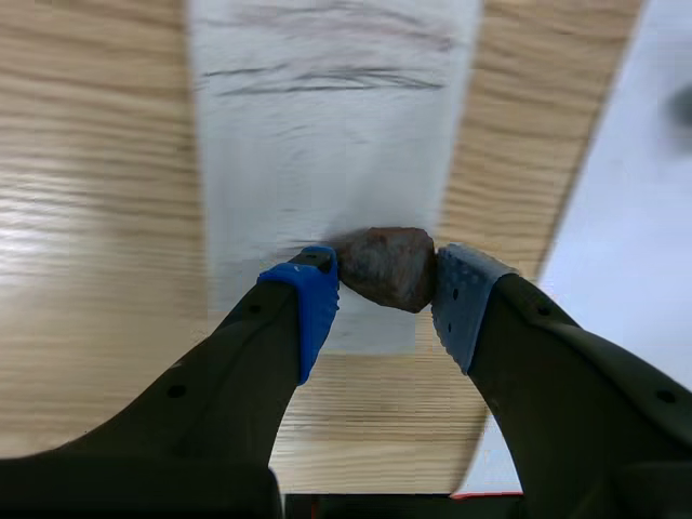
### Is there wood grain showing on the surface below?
Yes, it's visible

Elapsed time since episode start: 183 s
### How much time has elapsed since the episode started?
183 s have elapsed since the episode started.

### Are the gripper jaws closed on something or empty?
The jaws are closed on a brown rock-like piece.

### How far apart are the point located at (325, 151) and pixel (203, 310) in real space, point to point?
About 6.7 centimeters

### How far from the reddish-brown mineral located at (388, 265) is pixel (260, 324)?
About 5.2 centimeters

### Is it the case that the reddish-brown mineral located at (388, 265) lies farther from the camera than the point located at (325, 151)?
Yes

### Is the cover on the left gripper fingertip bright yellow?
No, the cover on the left fingertip is blue.

